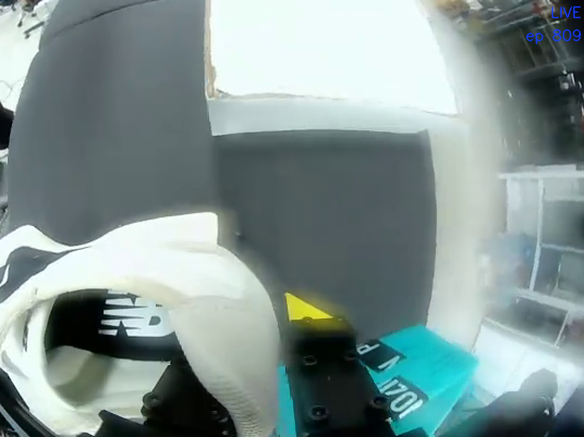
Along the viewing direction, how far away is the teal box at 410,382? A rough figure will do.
~21 cm

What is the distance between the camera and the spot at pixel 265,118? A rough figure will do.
~20 cm

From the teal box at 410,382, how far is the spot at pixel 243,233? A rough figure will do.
~29 cm

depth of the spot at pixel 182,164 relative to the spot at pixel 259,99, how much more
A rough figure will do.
~7 cm

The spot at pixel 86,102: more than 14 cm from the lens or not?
yes

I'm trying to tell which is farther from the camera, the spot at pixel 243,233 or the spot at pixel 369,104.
the spot at pixel 243,233

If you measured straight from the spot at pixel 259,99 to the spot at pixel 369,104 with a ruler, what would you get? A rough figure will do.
~10 cm

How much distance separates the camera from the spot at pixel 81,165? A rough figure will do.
~19 cm

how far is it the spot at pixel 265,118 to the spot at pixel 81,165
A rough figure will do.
~23 cm

